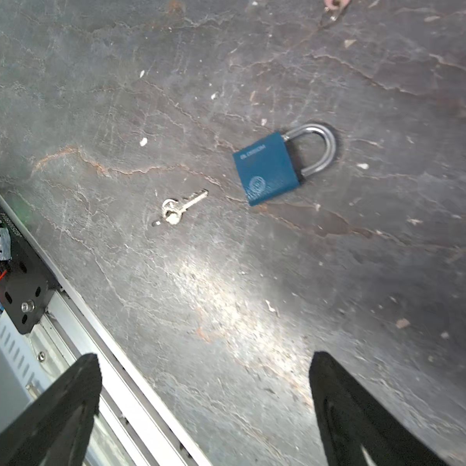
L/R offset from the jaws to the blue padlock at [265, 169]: right by 0.041 m
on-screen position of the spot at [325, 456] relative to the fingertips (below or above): below
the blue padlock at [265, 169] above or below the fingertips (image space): above
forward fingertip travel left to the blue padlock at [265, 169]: 0.107 m
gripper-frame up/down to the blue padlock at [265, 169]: up by 0.040 m
